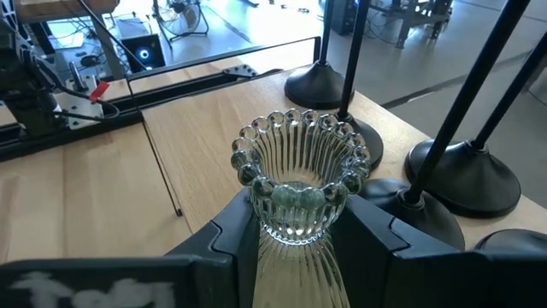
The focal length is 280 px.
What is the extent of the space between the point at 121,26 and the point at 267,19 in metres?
1.945

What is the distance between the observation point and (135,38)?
70.33 inches

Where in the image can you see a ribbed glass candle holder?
[299, 184]

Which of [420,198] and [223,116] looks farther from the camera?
[223,116]

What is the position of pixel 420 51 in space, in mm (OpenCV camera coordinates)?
(1525, -1032, 2840)

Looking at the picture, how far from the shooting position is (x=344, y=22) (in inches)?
120.20

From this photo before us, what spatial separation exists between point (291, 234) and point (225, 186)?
0.097 meters

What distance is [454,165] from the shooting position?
0.175 meters

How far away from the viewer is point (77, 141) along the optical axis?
43.5 cm

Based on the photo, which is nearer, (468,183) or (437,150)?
(437,150)

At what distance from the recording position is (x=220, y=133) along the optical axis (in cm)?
22.2

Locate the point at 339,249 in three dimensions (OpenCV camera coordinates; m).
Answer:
(0.022, 0.032, 0.093)

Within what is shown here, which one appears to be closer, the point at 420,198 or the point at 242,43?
the point at 420,198

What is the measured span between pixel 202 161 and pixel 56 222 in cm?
25.5

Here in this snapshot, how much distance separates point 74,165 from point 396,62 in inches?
110.67

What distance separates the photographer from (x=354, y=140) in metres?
0.093

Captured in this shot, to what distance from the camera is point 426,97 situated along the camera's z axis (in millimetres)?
2181

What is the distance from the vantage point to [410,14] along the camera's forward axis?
9.480 ft
